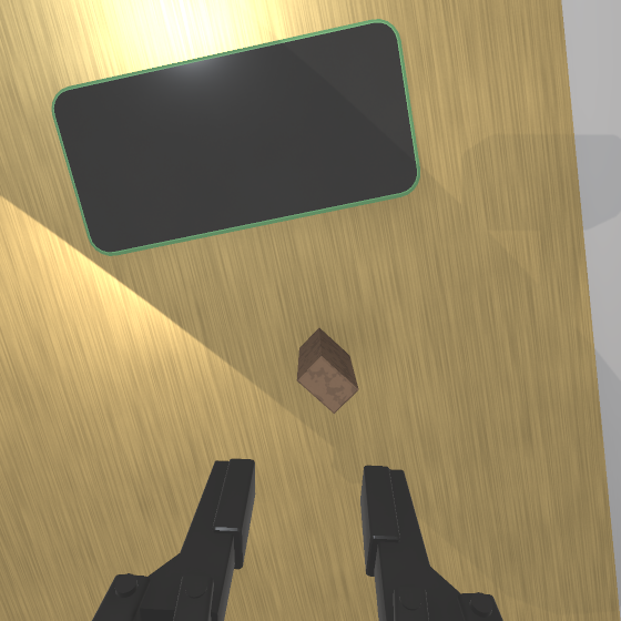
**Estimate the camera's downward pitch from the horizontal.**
78°.

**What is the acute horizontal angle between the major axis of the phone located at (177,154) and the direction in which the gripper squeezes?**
14°.

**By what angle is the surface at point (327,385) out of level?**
0°.

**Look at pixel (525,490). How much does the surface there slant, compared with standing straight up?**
90°.

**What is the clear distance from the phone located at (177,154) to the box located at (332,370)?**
55 millimetres.

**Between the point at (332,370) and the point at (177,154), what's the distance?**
120 millimetres.

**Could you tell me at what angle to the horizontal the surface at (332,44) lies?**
0°.

